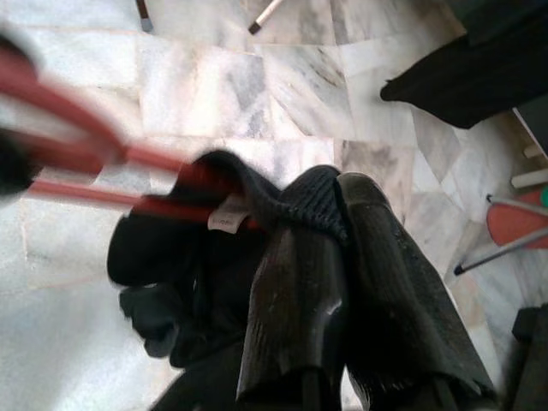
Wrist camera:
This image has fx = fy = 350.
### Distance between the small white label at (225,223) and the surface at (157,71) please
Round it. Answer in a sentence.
Measured in 3D, the distance from the small white label at (225,223) to the surface at (157,71) is 0.85 m.

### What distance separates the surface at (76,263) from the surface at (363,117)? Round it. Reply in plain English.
Straight-line distance, the surface at (76,263) to the surface at (363,117): 0.93 m.

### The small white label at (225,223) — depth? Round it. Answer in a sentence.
In camera coordinates, the small white label at (225,223) has a depth of 0.13 m.

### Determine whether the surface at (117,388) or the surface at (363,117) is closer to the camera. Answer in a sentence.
When the surface at (117,388) and the surface at (363,117) are compared by distance to the camera, the closer is the surface at (117,388).

